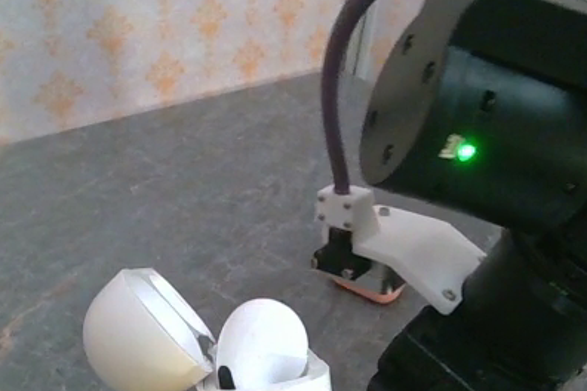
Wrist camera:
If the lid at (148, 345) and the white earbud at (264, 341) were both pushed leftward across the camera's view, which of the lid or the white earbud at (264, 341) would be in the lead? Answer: the lid
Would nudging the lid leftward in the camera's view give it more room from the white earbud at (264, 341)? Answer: yes
